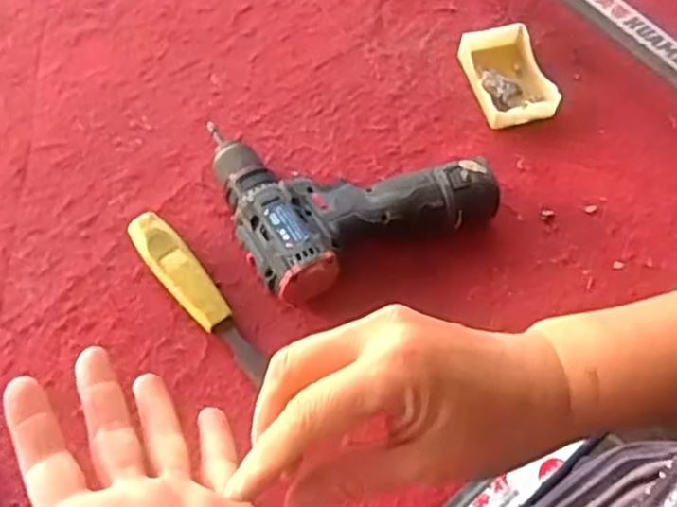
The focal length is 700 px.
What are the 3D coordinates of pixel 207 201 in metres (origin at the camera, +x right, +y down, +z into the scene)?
(-0.111, -0.045, 0.599)

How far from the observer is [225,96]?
65.1 centimetres

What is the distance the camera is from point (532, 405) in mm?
273

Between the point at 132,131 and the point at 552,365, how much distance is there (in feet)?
1.55

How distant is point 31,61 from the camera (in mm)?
675

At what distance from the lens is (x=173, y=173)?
0.61 m

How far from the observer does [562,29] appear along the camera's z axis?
2.270 feet

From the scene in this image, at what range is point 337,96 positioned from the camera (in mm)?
650

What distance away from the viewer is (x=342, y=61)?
2.207 feet

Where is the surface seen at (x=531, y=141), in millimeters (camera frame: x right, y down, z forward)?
(177, -103, 635)

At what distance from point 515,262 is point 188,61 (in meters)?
0.36

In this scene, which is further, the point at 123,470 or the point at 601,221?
the point at 601,221

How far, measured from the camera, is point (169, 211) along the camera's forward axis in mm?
595

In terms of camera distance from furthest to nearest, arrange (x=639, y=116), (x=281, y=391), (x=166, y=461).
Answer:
(x=639, y=116) → (x=166, y=461) → (x=281, y=391)

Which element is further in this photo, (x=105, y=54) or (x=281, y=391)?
(x=105, y=54)

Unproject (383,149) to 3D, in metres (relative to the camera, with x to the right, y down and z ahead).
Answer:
(0.041, -0.093, 0.625)

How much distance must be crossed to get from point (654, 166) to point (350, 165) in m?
0.28

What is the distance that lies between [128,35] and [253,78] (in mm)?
136

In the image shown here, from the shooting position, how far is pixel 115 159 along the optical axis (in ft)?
2.04

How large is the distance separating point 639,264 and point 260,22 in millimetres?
427

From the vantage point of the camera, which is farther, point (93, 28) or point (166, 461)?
point (93, 28)

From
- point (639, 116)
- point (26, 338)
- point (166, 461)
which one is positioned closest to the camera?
point (166, 461)

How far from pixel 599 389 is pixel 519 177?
0.36m
